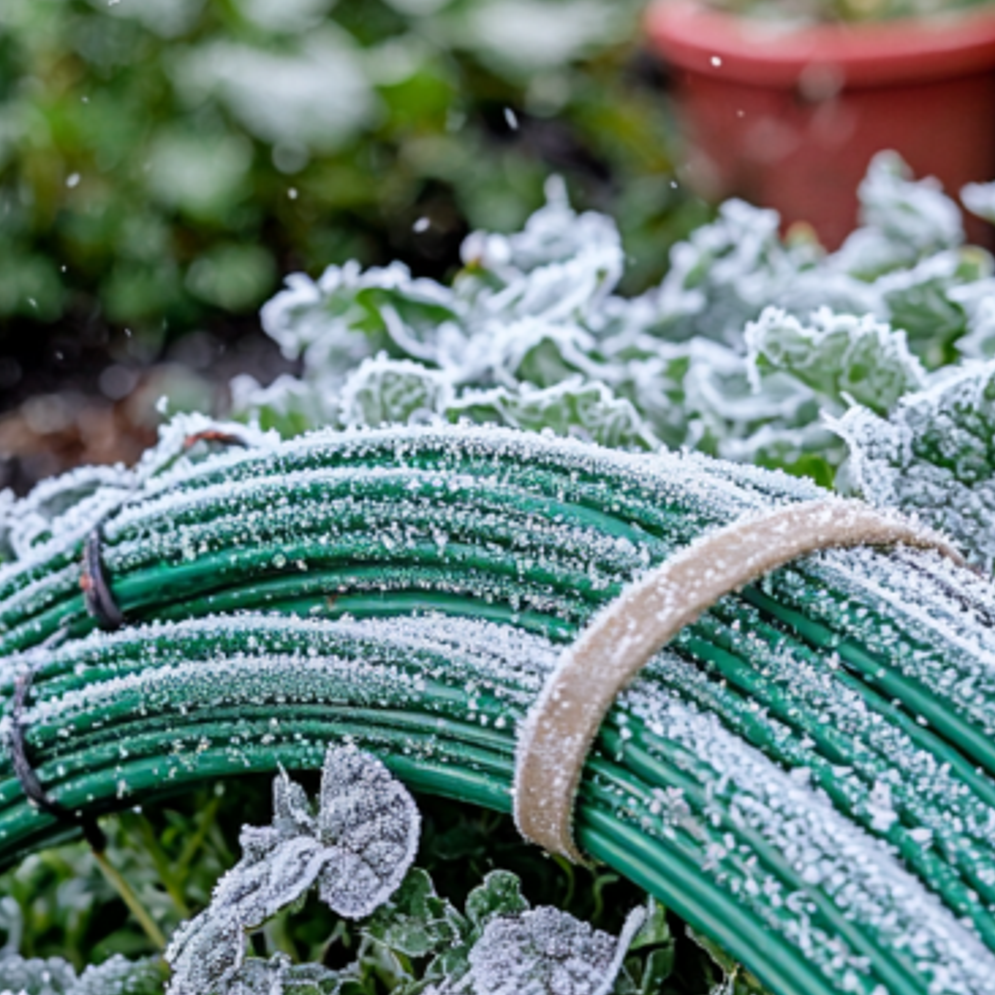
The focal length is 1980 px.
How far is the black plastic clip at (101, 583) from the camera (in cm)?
96.1
